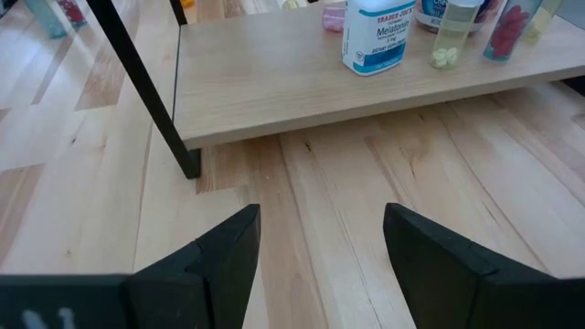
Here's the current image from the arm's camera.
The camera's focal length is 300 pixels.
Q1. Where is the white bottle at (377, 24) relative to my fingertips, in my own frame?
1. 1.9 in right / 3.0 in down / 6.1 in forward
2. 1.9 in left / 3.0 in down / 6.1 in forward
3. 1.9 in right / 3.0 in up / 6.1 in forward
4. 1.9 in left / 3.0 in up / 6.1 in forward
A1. 3. 1.9 in right / 3.0 in up / 6.1 in forward

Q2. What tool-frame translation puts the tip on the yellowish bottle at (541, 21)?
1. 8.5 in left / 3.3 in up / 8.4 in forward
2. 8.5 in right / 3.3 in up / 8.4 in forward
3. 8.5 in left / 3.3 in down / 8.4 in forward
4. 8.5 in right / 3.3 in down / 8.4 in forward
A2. 2. 8.5 in right / 3.3 in up / 8.4 in forward

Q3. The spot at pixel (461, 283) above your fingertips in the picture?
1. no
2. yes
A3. 1. no

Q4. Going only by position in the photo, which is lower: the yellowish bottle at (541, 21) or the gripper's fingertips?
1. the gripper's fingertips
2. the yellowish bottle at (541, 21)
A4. 1. the gripper's fingertips

